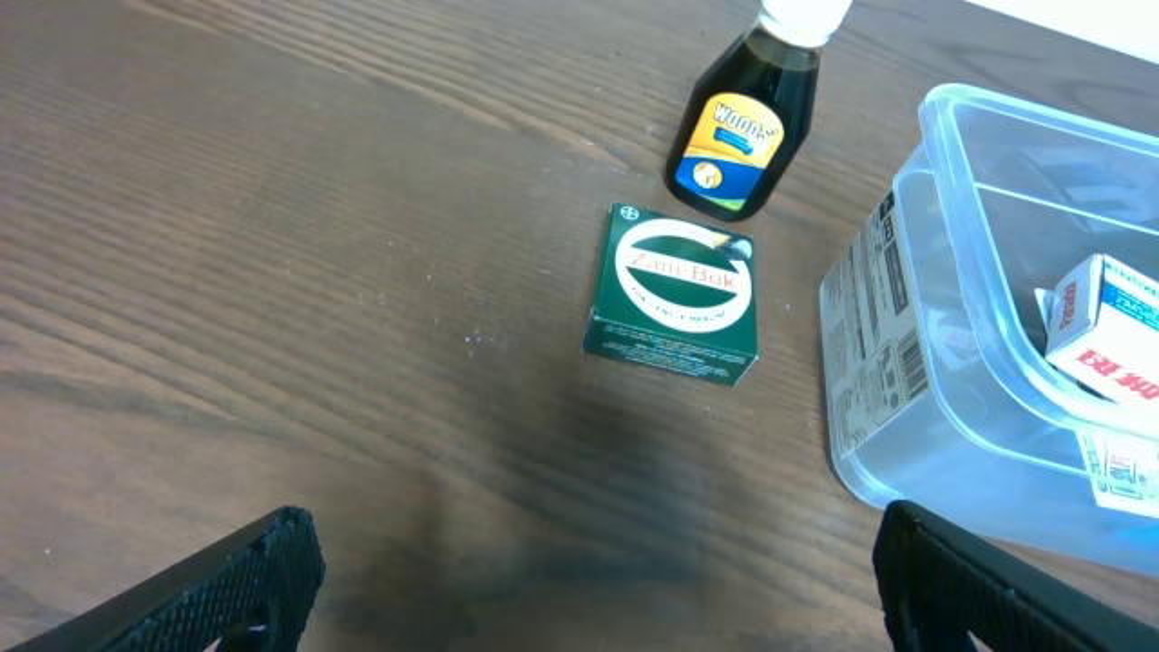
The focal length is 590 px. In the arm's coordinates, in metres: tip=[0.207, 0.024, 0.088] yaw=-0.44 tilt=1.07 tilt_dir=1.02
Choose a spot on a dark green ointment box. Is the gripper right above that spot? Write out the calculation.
Dark green ointment box: at (674, 308)
Spot straight below the gripper: (512, 625)
Gap right in the picture ≈ 0.050 m
Gap up in the picture ≈ 0.107 m
Picture right, in the arm's axes = (cos(yaw), sin(yaw)) = (cos(-0.44), sin(-0.44)) = (0.905, -0.426)
Picture up, in the arm's axes = (-sin(yaw), cos(yaw)) = (0.426, 0.905)
Move = gap right × picture right + gap up × picture up = 0.050 × (0.905, -0.426) + 0.107 × (0.426, 0.905) = (0.091, 0.076) m
New position = tip + move = (0.207, 0.024) + (0.091, 0.076) = (0.298, 0.100) m
Length of the move = √(0.091² + 0.076²) = 0.119 m
Lined up (within 0.02 m)? 0.119 ≥ 0.02, so no
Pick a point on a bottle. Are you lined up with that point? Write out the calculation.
Bottle: at (743, 133)
Spot straight below the gripper: (512, 625)
Gap right in the picture ≈ 0.079 m
Gap up in the picture ≈ 0.186 m
Picture right, in the arm's axes = (cos(yaw), sin(yaw)) = (cos(-0.44), sin(-0.44)) = (0.905, -0.426)
Picture up, in the arm's axes = (-sin(yaw), cos(yaw)) = (0.426, 0.905)
Move = gap right × picture right + gap up × picture up = 0.079 × (0.905, -0.426) + 0.186 × (0.426, 0.905) = (0.151, 0.135) m
New position = tip + move = (0.207, 0.024) + (0.151, 0.135) = (0.358, 0.159) m
Length of the move = √(0.151² + 0.135²) = 0.203 m
Lined up (within 0.02 m)? 0.203 ≥ 0.02, so no
